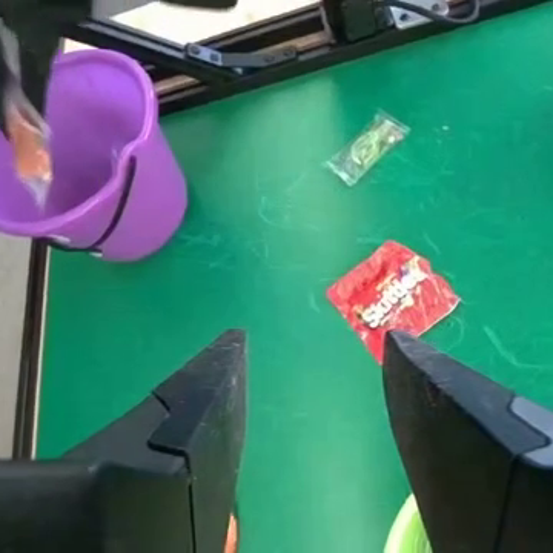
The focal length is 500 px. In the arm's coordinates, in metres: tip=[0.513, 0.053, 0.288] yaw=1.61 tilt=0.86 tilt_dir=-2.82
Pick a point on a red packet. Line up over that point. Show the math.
Red packet: pixel (390, 297)
Going straight down, the gripper lands at: (417, 469)
Gap right in the picture: about -0.006 m
Gap up in the picture: about 0.125 m
Picture right, in the arm's axes = (cos(yaw), sin(yaw)) = (cos(1.61), sin(1.61)) = (-0.039, 0.999)
Picture up, in the arm's axes = (-sin(yaw), cos(yaw)) = (-0.999, -0.039)
Move = gap right * picture right + gap up * picture up = -0.006 * (-0.039, 0.999) + 0.125 * (-0.999, -0.039) = (-0.125, -0.011) m
Goal = tip + move = (0.513, 0.053) + (-0.125, -0.011) = (0.388, 0.042) m
Length of the move = sqrt((-0.125)^2 + (-0.011)^2) = 0.125 m
Lined up already (within 0.02 m)? 0.125 >= 0.02, so no
